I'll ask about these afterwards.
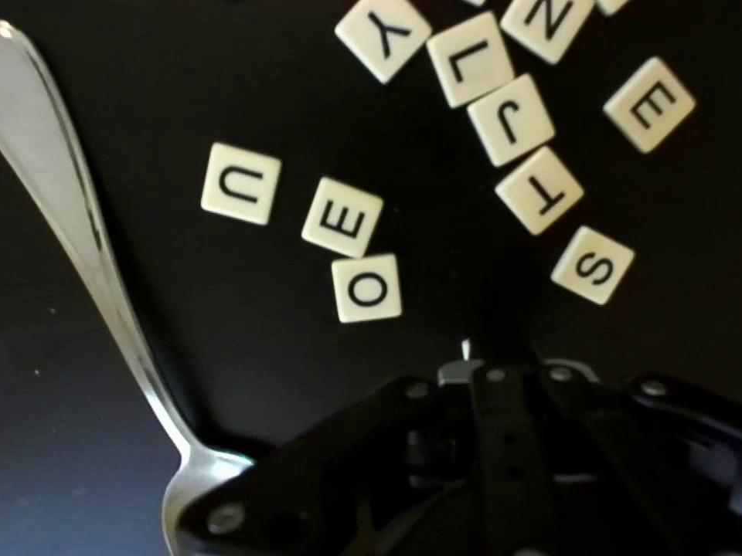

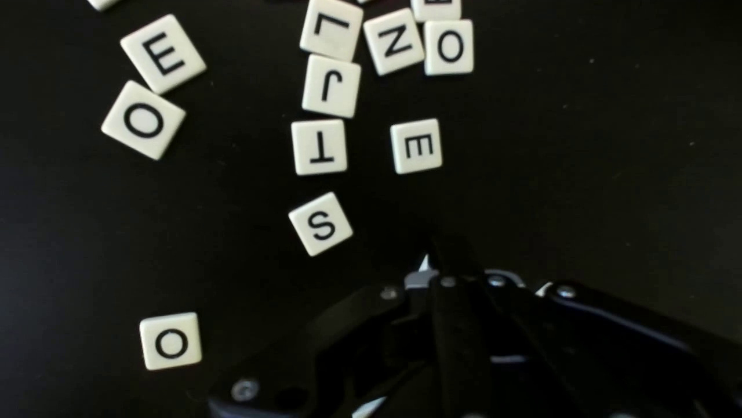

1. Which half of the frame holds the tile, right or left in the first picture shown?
Right.
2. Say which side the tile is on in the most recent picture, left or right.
Left.
